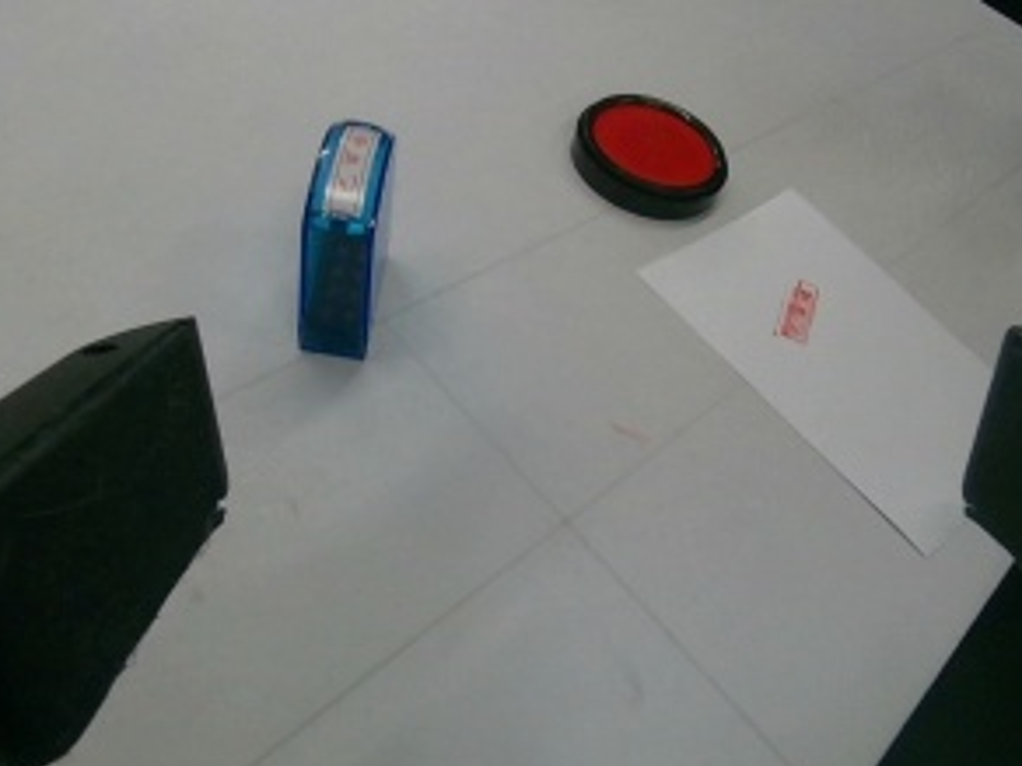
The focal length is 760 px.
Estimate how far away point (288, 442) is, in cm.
21.9
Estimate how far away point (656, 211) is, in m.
0.315
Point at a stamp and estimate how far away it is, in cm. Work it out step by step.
Position in the image: (341, 239)
Opposite edges: (326, 355), (356, 123)
Size in pixels = √((356 − 326)² + (355 − 123)²) = 234 px
Physical size ≈ 7.0 cm
Distance = focal length × physical size / size in pixels = 760 × 7.0 / 234 = 22.7 cm
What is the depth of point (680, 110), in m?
0.346
